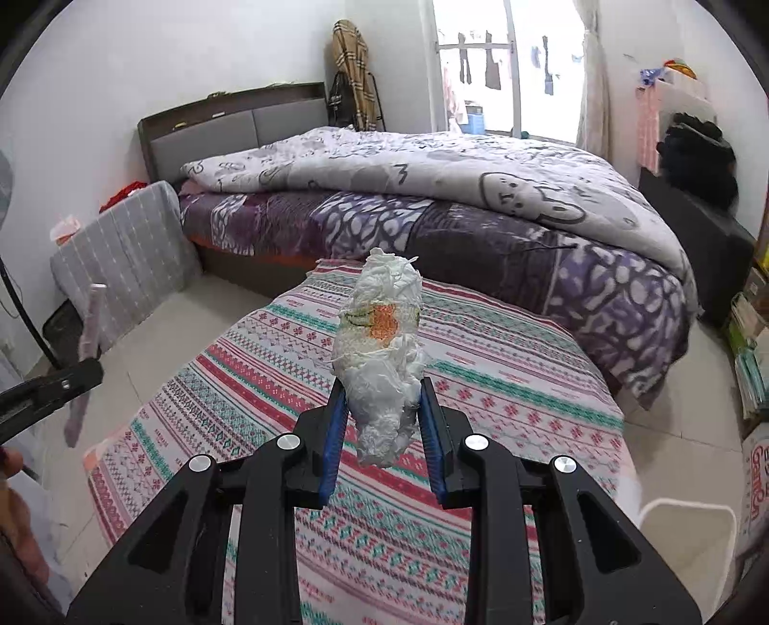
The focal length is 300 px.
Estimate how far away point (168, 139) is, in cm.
106.2
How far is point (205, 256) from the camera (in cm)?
115.6
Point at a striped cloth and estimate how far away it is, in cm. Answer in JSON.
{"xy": [383, 554], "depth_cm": 19.8}
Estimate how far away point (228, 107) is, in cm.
132.2
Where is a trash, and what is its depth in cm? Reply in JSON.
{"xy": [380, 359], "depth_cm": 10.6}
